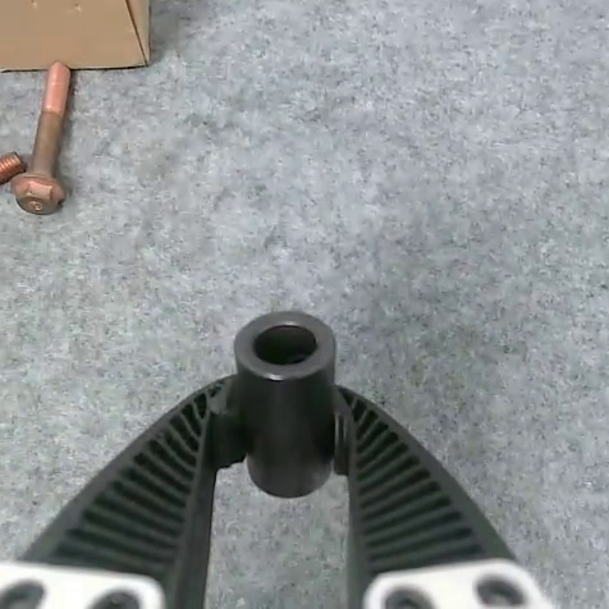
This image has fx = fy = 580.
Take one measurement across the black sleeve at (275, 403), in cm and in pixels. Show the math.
Actual size ≈ 2.3 cm
Edge pixels: (225, 403), (334, 405)
Size in the image = √((334 - 225)² + (405 - 403)²) = 109 px
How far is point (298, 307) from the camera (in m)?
0.241
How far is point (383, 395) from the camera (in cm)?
23.1
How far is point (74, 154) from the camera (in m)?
0.257
